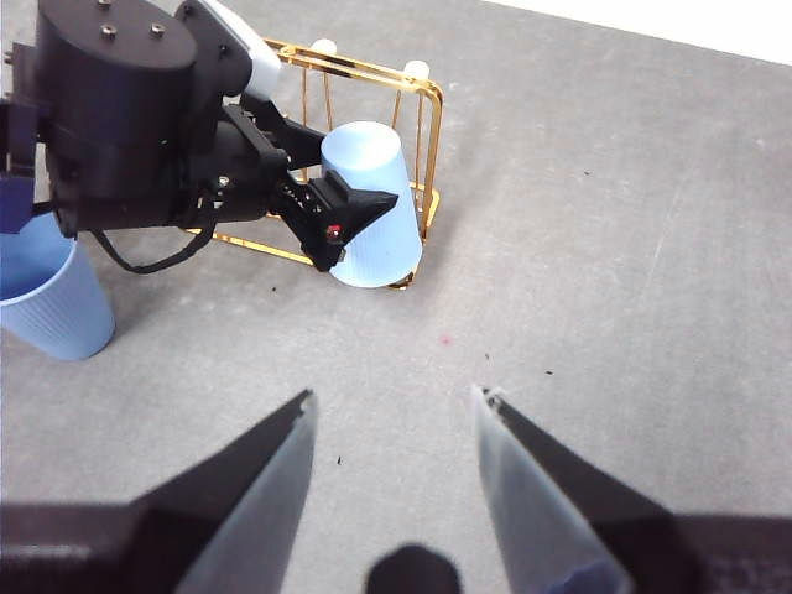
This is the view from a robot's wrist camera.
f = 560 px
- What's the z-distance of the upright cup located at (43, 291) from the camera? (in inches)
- Approx. 14.0 inches
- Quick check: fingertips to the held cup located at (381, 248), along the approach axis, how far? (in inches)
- Approx. 11.3 inches
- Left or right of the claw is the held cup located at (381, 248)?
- Left
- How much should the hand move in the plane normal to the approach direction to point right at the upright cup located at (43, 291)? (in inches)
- 9.0 inches to the left, then 2.1 inches down
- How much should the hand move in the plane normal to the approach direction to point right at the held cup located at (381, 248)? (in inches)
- 0.7 inches to the left, then 1.8 inches down
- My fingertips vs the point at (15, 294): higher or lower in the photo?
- Lower
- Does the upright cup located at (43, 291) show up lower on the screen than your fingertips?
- No
